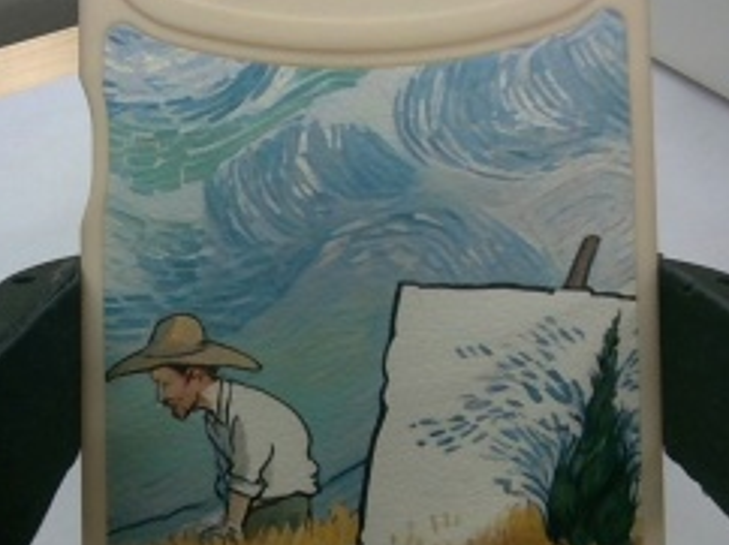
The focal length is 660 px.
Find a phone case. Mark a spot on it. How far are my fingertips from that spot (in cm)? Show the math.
Where the fingertips would meet: pixel (366, 287), depth: about 11.4 cm
Phone case: pixel (375, 407), depth: about 7.8 cm
Ahead = object depth - fingertip depth = 7.8 - 11.4 = -3.6 cm
Right of the fingertips: about -0.2 cm
Down from the fingertips: about 1.2 cm
Distance = sqrt(ahead^2 + right^2 + down^2) = sqrt((-3.6)^2 + (-0.2)^2 + 1.2^2) = 3.8 cm
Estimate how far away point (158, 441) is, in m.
0.078
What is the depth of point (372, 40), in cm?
7.9
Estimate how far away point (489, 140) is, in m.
0.079
